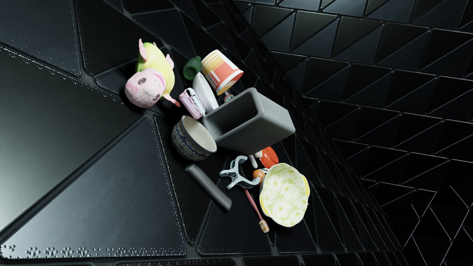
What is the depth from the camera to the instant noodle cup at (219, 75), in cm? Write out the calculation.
Edges: (205, 56), (232, 85)
Real size across the view ≈ 14.3 cm
Apparent size = √((232 − 205)² + (85 − 56)²) = 40 px
Focal length ≈ 340 px
Depth = focal length × real size ÷ apparent size = 340 × 14.3 ÷ 40 = 121.5 cm
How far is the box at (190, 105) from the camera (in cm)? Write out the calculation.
Edges: (184, 89), (201, 117)
Real size across the view ≈ 8.5 cm
Apparent size = √((201 − 184)² + (117 − 89)²) = 33 px
Depth = focal length × real size ÷ apparent size = 340 × 8.5 ÷ 33 = 87.6 cm
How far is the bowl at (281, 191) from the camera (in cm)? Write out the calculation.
Edges: (285, 163), (285, 227)
Real size across the view ≈ 19.6 cm
Apparent size = 227 − 163 = 64 px
Depth = focal length × real size ÷ apparent size = 340 × 19.6 ÷ 64 = 104.1 cm
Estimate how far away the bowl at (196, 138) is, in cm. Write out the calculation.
Edges: (181, 117), (215, 152)
Real size across the view ≈ 11.7 cm
Apparent size = √((215 − 181)² + (152 − 117)²) = 49 px
Depth = focal length × real size ÷ apparent size = 340 × 11.7 ÷ 49 = 81.2 cm
